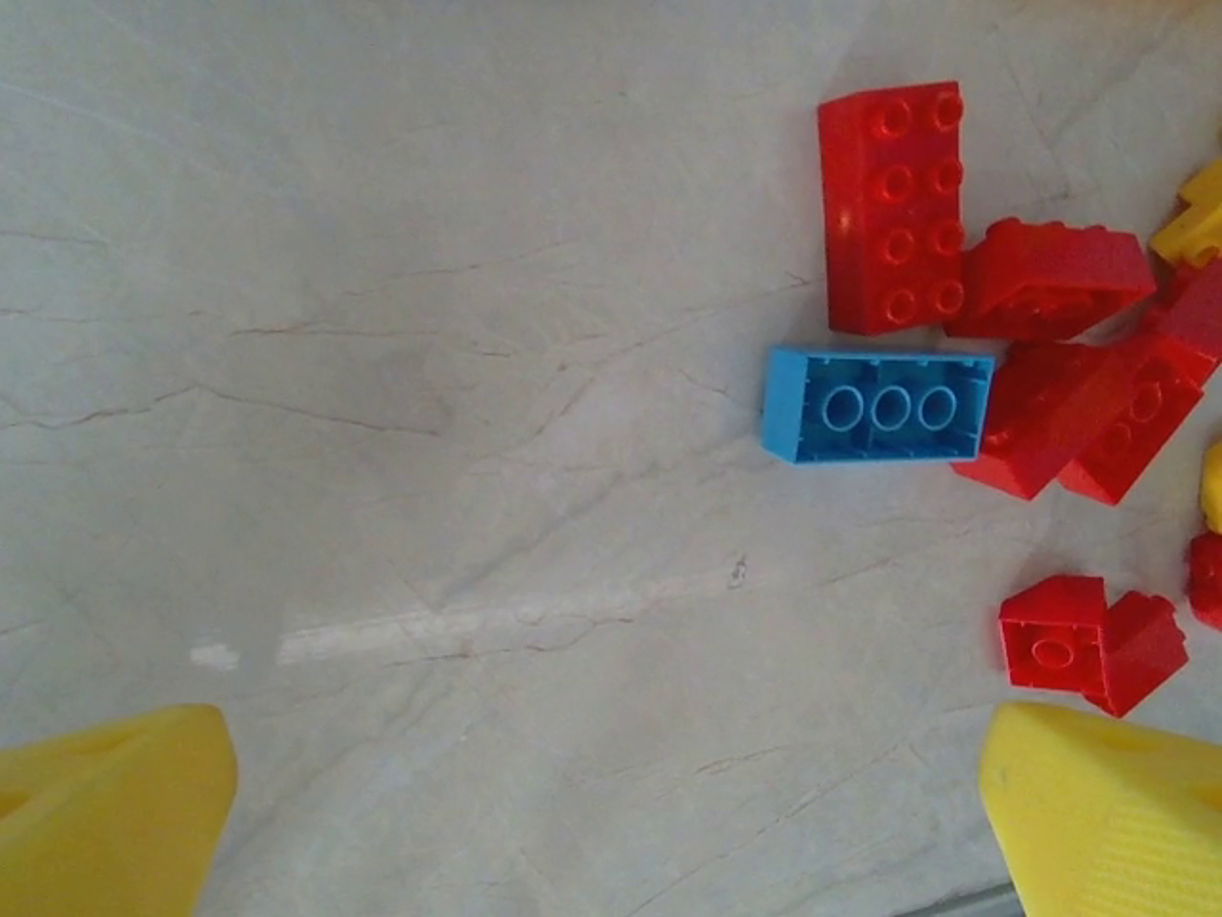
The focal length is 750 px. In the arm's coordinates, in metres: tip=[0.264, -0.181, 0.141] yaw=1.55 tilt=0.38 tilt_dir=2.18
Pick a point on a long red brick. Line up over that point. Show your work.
Long red brick: pixel (892, 209)
Spot straight below the gripper: (464, 491)
Offset right in the image ≈ 0.114 m
Offset up in the image ≈ 0.074 m
Image right, in the arm's axes = (cos(yaw), sin(yaw)) = (cos(1.55), sin(1.55)) = (0.021, 1.000)
Image up, in the arm's axes = (-sin(yaw), cos(yaw)) = (-1.000, 0.021)
Move = offset right × image right + offset up × image up = 0.114 × (0.021, 1.000) + 0.074 × (-1.000, 0.021) = (-0.072, 0.116) m
Target = tip + move = (0.264, -0.181) + (-0.072, 0.116) = (0.192, -0.065) m
Length of the move = √((-0.072)² + 0.116²) = 0.137 m
Lined up before moving (within 0.02 m)? 0.137 ≥ 0.02, so no
